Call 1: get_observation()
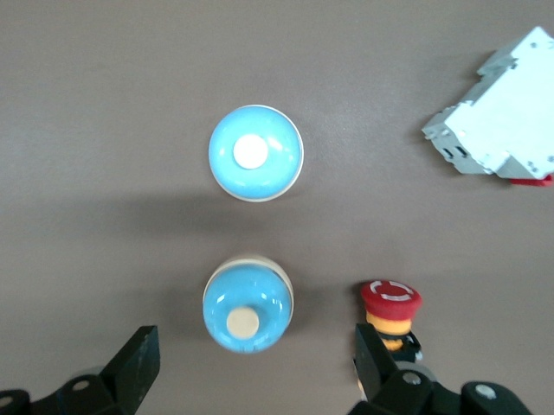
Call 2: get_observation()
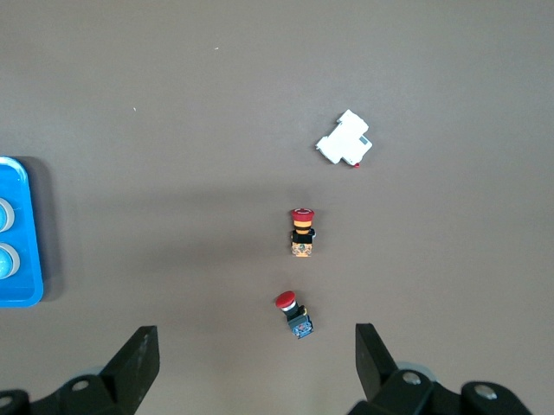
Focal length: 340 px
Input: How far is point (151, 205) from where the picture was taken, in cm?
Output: 58.0 centimetres
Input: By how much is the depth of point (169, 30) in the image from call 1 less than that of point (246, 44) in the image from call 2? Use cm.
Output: 30.7 centimetres
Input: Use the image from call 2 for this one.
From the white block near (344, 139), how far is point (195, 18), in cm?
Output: 30.2 centimetres
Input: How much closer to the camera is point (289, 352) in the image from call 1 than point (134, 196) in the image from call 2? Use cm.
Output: 33.0 centimetres
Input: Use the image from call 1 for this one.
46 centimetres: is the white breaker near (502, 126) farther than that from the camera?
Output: no
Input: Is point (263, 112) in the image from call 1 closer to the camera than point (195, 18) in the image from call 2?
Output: yes
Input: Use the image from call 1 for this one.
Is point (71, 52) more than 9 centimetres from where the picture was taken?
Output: yes
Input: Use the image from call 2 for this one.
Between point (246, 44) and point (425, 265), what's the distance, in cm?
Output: 48.0 centimetres
